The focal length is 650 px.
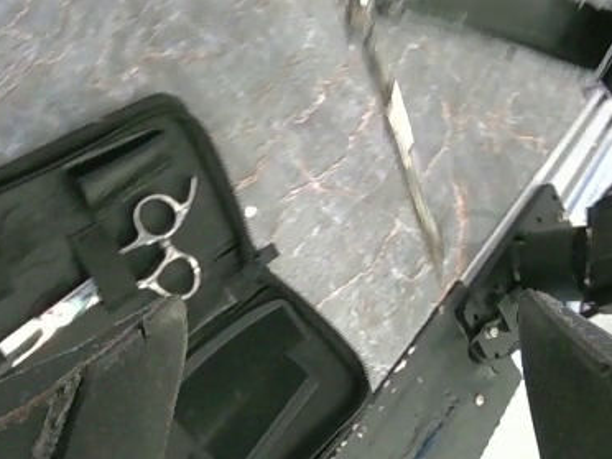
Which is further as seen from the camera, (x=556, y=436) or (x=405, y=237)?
(x=405, y=237)

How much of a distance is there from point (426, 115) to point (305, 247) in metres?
0.173

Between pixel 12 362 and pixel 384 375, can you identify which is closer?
pixel 12 362

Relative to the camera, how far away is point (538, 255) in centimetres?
52.1

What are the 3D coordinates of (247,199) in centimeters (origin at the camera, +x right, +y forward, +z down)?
(-3.4, 38.9, -1.8)

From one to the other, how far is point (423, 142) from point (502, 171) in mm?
111

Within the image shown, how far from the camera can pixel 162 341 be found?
13.3 centimetres

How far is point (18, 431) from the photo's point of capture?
0.079m

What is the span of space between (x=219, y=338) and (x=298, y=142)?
14.2 cm

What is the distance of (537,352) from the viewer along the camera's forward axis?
12.9cm

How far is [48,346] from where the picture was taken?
0.294 metres

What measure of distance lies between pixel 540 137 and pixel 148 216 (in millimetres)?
438

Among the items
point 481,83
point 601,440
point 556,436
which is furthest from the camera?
point 481,83

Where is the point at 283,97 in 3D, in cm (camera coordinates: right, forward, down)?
(-1.4, 41.8, -8.5)

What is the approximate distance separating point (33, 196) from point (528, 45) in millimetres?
220

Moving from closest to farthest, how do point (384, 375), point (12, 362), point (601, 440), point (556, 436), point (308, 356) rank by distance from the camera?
point (601, 440) → point (556, 436) → point (12, 362) → point (308, 356) → point (384, 375)

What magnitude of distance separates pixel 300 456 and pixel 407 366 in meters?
0.143

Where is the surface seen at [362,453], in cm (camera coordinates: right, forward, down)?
(3.7, 41.8, 14.5)

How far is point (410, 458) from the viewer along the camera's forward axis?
44.5 centimetres

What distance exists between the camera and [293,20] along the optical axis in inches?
17.04

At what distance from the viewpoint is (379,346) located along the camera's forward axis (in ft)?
1.451

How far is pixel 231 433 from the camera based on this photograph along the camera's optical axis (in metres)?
0.327
